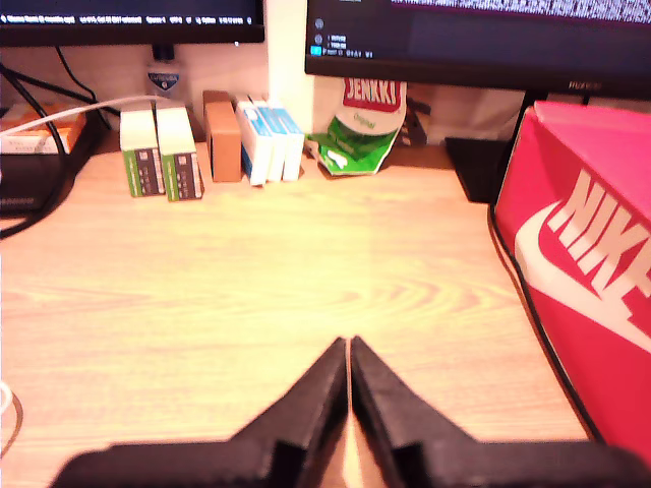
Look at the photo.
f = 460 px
Determine whether the green-and-white packet seen at (358, 132) or the spot at pixel (230, 419) is closer to the camera.
the spot at pixel (230, 419)
Determine whether the spot at pixel (116, 32) or the spot at pixel (540, 131) is closer to the camera.
the spot at pixel (540, 131)
Determine whether the spot at pixel (111, 259) or the spot at pixel (391, 203) is closer to the camera.
the spot at pixel (111, 259)
Determine whether the spot at pixel (161, 302) or the small boxes seen at (163, 153) is closer to the camera.
the spot at pixel (161, 302)
